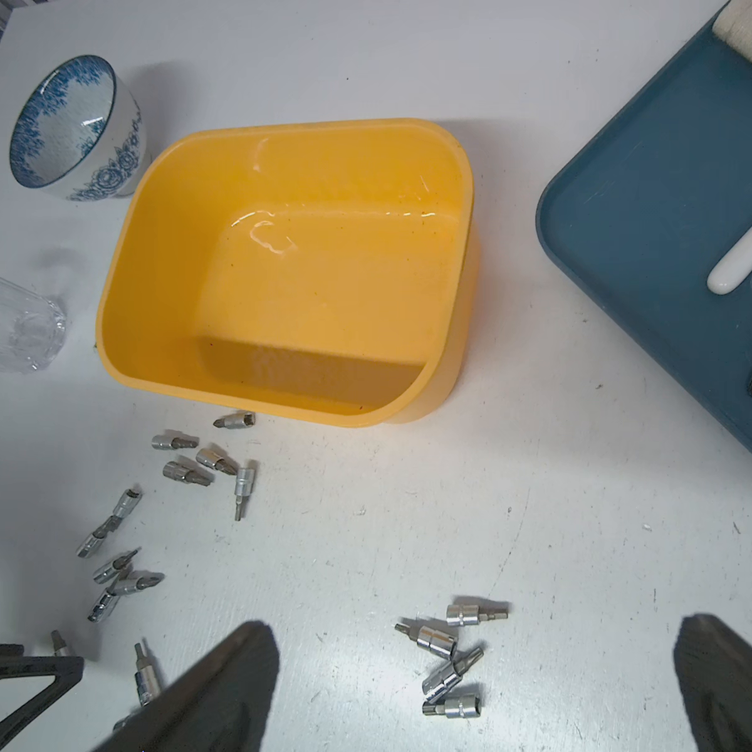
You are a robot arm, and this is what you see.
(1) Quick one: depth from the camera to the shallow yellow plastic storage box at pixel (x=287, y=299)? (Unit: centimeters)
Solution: about 31 centimeters
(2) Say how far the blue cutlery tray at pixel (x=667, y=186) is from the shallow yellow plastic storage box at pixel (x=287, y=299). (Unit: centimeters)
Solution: about 26 centimeters
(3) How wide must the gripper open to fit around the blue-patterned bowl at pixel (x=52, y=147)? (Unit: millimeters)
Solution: about 118 millimeters
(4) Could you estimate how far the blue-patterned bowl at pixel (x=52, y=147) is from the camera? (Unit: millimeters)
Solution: about 383 millimeters
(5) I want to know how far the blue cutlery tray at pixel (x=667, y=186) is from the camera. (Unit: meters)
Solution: about 0.25 meters
